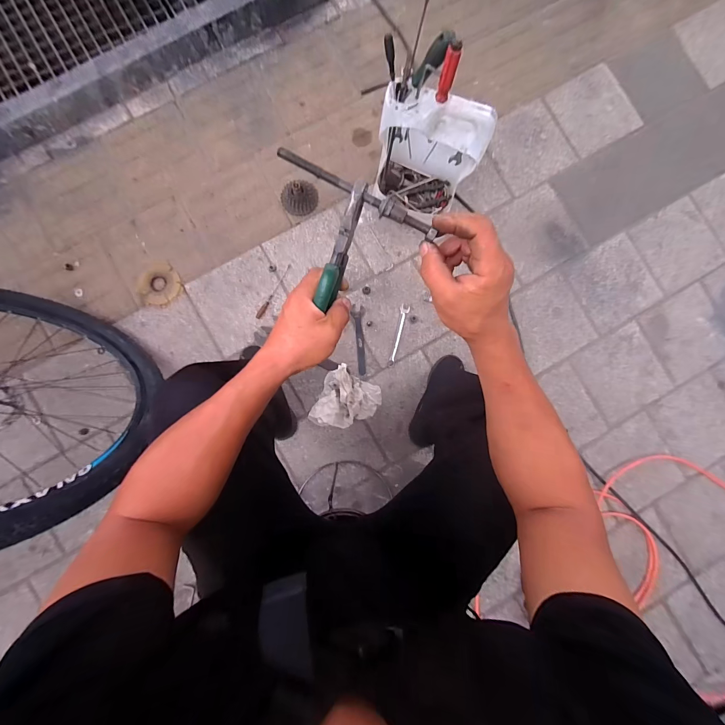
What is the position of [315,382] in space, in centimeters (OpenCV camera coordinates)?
(-13.6, 5.7, 91.9)

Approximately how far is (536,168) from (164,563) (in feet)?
4.210

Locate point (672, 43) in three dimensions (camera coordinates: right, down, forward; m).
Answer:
(0.982, -1.010, 1.003)

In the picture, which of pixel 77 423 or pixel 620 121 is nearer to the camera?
pixel 77 423

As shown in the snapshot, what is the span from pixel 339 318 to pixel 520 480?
0.286m

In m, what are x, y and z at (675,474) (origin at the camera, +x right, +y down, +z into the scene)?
(0.934, 0.333, 0.944)

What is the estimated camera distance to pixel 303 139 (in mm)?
946

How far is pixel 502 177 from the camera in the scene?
3.233 ft

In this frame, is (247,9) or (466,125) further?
(247,9)

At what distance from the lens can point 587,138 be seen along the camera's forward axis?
3.215 feet

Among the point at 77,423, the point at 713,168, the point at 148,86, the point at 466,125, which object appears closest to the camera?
the point at 466,125

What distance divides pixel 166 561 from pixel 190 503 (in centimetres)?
5.8

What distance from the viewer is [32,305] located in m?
0.779

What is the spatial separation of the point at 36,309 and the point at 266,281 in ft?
1.818

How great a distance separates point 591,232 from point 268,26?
3.761ft

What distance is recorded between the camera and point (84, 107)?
0.904 m

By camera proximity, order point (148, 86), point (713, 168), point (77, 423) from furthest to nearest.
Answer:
1. point (713, 168)
2. point (148, 86)
3. point (77, 423)

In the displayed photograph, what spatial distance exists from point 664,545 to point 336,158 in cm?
150.8

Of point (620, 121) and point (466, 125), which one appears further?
point (620, 121)

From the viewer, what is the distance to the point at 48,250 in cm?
88.6

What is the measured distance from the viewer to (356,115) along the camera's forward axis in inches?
37.36

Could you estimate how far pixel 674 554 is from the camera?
3.075 ft

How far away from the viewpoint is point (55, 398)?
886mm
